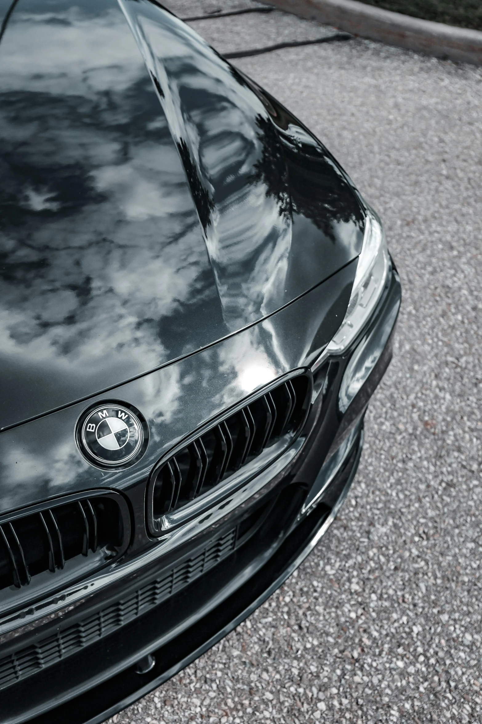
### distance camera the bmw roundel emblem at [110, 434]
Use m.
Roughly 1.218 m.

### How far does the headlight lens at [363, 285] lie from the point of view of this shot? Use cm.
Around 152.8 cm.

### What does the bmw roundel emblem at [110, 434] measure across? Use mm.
Looks like 82 mm.

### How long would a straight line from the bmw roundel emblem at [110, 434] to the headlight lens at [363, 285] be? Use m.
~0.504 m

